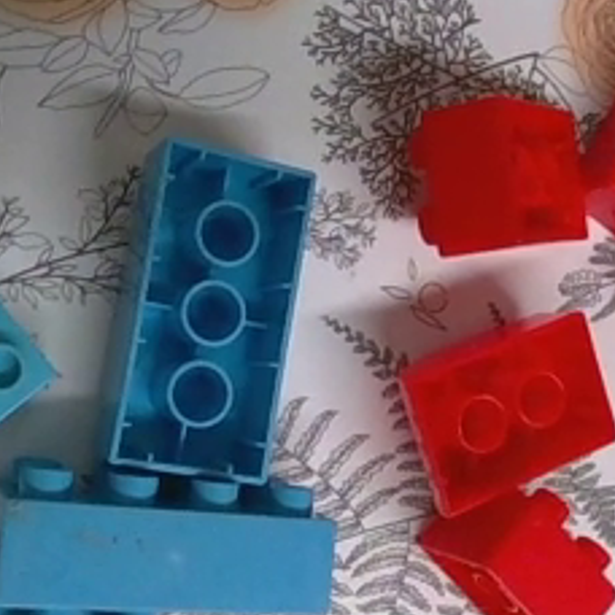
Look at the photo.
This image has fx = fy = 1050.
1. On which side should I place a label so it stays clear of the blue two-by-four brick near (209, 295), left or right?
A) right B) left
A)
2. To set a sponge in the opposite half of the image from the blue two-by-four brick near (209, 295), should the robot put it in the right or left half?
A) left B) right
B)
